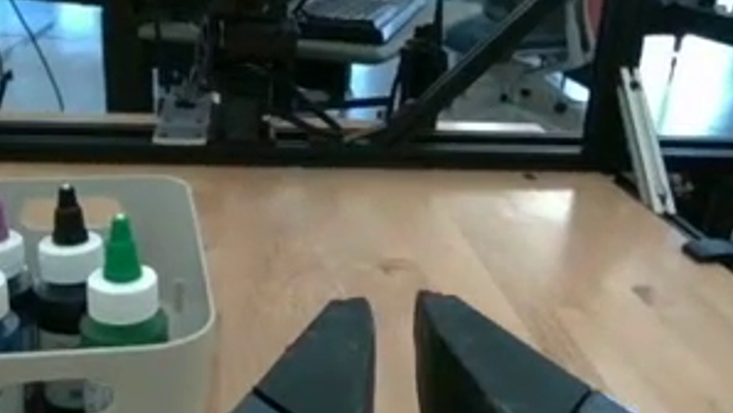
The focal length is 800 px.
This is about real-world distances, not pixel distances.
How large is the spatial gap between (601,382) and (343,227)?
0.806ft

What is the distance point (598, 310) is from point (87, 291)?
1.114ft

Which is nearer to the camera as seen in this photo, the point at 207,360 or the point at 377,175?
the point at 207,360

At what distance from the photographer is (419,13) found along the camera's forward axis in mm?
1165

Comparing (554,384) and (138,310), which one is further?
(138,310)

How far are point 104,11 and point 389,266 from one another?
72.7cm

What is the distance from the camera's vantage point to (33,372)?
0.902 ft

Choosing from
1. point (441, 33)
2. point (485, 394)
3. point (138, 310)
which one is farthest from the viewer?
point (441, 33)

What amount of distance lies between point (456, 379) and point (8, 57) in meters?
3.793

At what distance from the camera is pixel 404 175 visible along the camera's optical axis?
759 mm

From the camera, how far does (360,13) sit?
3.474ft

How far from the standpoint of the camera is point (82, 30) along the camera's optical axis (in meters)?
3.758

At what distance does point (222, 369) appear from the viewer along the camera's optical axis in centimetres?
43.5

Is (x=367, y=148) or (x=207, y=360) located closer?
(x=207, y=360)

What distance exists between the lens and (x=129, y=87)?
3.592 ft

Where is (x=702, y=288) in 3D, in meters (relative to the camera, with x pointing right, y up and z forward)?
(0.233, -0.057, 0.575)

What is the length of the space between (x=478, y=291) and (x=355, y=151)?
267mm

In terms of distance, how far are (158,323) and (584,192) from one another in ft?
1.708

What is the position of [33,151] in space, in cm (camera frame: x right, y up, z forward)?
(-31.2, 5.2, 72.4)

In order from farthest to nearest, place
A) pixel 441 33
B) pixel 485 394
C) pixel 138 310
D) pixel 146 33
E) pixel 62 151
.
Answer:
1. pixel 146 33
2. pixel 441 33
3. pixel 62 151
4. pixel 138 310
5. pixel 485 394

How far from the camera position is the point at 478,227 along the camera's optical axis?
2.135ft

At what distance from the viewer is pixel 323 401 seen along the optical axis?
0.241ft

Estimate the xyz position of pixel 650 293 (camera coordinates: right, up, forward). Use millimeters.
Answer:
(193, -59, 561)
